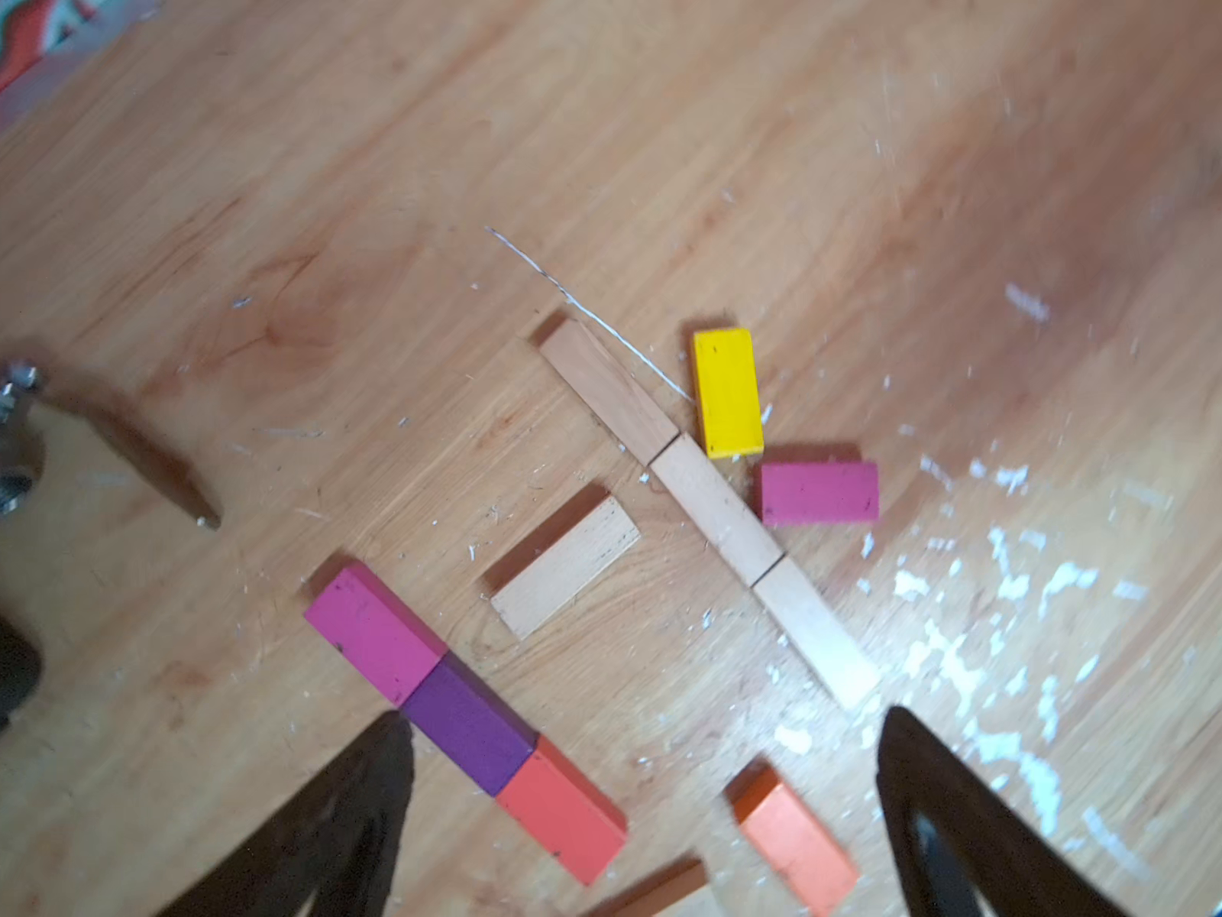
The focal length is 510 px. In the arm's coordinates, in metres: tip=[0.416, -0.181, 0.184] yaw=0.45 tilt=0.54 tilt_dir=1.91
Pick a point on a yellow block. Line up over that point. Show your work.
Yellow block: pixel (721, 348)
Going straight down, the gripper lands at: (625, 573)
Error right in the image ~ 0.047 m
Error up in the image ~ 0.105 m
Image right, in the arm's axes = (cos(yaw), sin(yaw)) = (cos(0.45), sin(0.45)) = (0.900, 0.435)
Image up, in the arm's axes = (-sin(yaw), cos(yaw)) = (-0.435, 0.900)
Move = error right * image right + error up * image up = 0.047 * (0.900, 0.435) + 0.105 * (-0.435, 0.900) = (-0.003, 0.115) m
Goal = tip + move = (0.416, -0.181) + (-0.003, 0.115) = (0.413, -0.066) m
Length of the move = sqrt((-0.003)**2 + 0.115**2) = 0.115 m
Already lined up (within 0.02 m)? 0.115 >= 0.02, so no
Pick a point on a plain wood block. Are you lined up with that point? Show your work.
Plain wood block: pixel (599, 539)
Going straight down, the gripper lands at: (625, 573)
Error right in the image ~ -0.013 m
Error up in the image ~ 0.017 m
Image right, in the arm's axes = (cos(yaw), sin(yaw)) = (cos(0.45), sin(0.45)) = (0.900, 0.435)
Image up, in the arm's axes = (-sin(yaw), cos(yaw)) = (-0.435, 0.900)
Move = error right * image right + error up * image up = -0.013 * (0.900, 0.435) + 0.017 * (-0.435, 0.900) = (-0.019, 0.010) m
Goal = tip + move = (0.416, -0.181) + (-0.019, 0.010) = (0.397, -0.171) m
Length of the move = sqrt((-0.019)**2 + 0.010**2) = 0.021 m
Lined up (within 0.02 m)? 0.021 >= 0.02, so no
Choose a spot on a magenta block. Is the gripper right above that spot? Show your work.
Magenta block: pixel (359, 616)
Going straight down, the gripper lands at: (625, 573)
Error right in the image ~ -0.125 m
Error up in the image ~ -0.014 m
Image right, in the arm's axes = (cos(yaw), sin(yaw)) = (cos(0.45), sin(0.45)) = (0.900, 0.435)
Image up, in the arm's axes = (-sin(yaw), cos(yaw)) = (-0.435, 0.900)
Move = error right * image right + error up * image up = -0.125 * (0.900, 0.435) + (-0.014) * (-0.435, 0.900) = (-0.106, -0.067) m
Goal = tip + move = (0.416, -0.181) + (-0.106, -0.067) = (0.310, -0.248) m
Length of the move = sqrt((-0.106)**2 + (-0.067)**2) = 0.125 m
Lined up (within 0.02 m)? 0.125 >= 0.02, so no
